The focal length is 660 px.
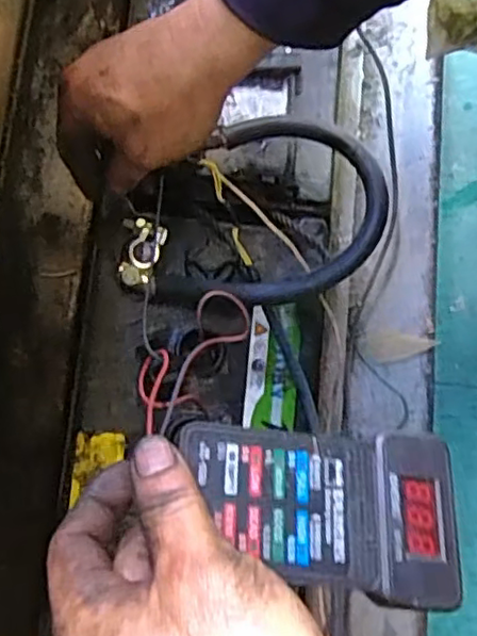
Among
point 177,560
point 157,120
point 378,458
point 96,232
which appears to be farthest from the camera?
point 96,232

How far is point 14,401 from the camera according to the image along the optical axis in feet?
1.673

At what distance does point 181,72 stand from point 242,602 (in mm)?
234

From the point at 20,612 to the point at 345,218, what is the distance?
37.9 centimetres

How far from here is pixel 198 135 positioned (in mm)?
344

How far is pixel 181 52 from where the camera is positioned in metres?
0.313

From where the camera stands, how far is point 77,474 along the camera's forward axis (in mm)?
445

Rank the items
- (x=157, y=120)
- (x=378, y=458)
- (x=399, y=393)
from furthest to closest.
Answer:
(x=399, y=393), (x=157, y=120), (x=378, y=458)

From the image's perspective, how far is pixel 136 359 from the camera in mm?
462

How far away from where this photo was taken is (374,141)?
1.861 ft

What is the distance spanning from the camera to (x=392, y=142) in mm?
566

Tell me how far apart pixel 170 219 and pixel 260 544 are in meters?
0.262

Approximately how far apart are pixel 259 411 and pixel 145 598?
24.9 centimetres

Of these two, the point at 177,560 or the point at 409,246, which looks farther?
the point at 409,246

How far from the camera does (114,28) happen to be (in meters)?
0.561

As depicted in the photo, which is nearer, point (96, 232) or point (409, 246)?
point (96, 232)

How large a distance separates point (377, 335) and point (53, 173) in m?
0.295

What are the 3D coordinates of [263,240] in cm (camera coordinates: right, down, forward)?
(1.7, -5.7, 48.0)

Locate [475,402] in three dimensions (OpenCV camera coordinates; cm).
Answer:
(18.3, 6.3, 54.7)

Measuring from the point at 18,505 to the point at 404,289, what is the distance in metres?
0.343

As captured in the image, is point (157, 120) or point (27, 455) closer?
point (157, 120)

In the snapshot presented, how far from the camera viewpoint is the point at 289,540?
0.274 meters

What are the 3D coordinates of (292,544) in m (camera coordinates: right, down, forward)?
(0.020, 0.088, 0.273)
